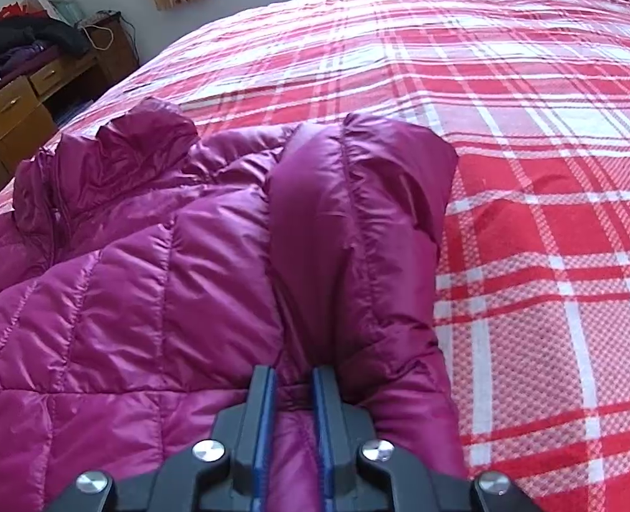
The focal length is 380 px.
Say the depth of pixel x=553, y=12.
44.1 centimetres or so.
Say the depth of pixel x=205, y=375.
10.8 centimetres or so.
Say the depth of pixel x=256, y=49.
49.3 centimetres or so.
